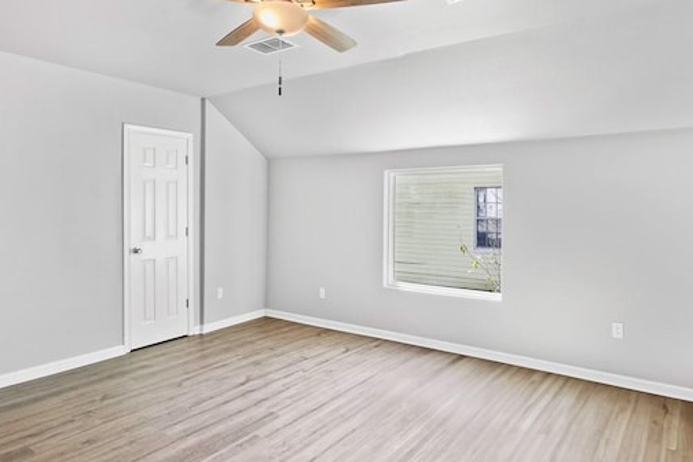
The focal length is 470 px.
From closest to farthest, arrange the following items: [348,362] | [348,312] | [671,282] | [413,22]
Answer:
[413,22] → [671,282] → [348,362] → [348,312]

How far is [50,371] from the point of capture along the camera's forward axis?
3.99 meters

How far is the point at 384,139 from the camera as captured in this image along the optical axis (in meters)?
4.83

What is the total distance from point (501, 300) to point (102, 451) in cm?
335

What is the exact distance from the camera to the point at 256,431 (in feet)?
10.0

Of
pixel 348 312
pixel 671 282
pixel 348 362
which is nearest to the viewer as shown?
pixel 671 282

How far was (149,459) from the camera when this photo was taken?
2.70 metres

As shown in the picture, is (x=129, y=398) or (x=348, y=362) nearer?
(x=129, y=398)

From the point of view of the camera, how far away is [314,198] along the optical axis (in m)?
5.68

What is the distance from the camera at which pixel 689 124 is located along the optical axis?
11.3ft

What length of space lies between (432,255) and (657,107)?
245 cm

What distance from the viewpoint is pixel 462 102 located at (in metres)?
3.97

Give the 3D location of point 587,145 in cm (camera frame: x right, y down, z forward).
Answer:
(201, -72, 392)

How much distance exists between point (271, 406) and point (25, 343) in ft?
7.06

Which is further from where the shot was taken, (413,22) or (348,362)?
(348,362)

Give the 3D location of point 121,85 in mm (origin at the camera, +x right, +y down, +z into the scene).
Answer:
(-2124, -1372, 4391)

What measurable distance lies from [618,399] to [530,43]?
2.68 m

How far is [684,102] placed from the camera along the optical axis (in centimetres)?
329

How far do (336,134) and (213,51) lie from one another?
1705mm

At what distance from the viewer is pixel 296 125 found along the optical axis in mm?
5116

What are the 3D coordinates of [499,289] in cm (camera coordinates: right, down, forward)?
(151, 57, 468)

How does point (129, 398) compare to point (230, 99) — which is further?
point (230, 99)

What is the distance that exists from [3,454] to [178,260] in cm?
249
